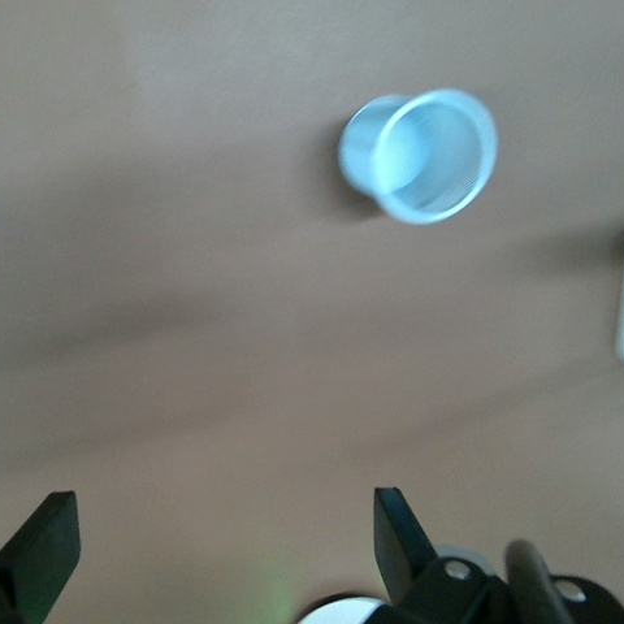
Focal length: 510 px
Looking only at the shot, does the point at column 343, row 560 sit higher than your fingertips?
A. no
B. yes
A
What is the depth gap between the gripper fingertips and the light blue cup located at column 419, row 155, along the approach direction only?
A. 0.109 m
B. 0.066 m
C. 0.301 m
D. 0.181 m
C
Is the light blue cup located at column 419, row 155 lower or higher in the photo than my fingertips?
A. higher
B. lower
A
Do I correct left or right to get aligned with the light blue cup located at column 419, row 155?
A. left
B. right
B
